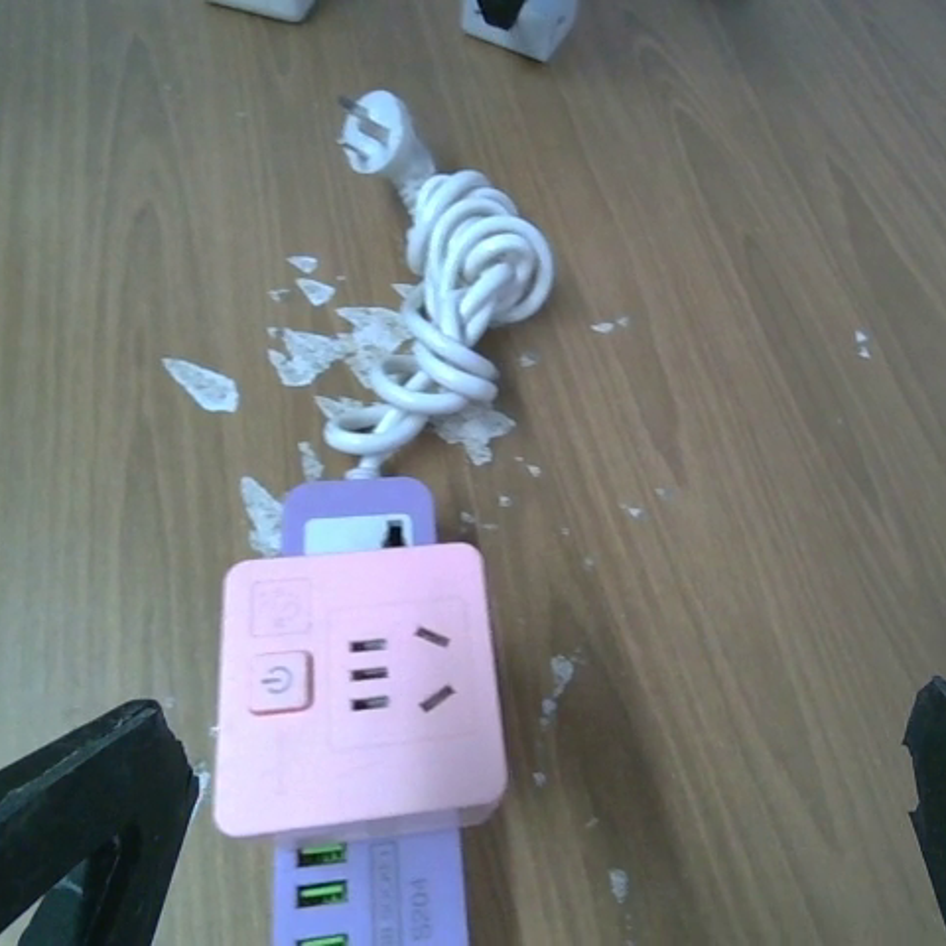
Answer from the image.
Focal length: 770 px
How far forward is the pink socket block seen at x=359, y=718, measured from the fingertips along where the gripper points?
a: 5 centimeters
b: 8 centimeters
a
Is the pink socket block seen at x=359, y=718 positioned to the left or right of the gripper in this frame?
a: right
b: left
b
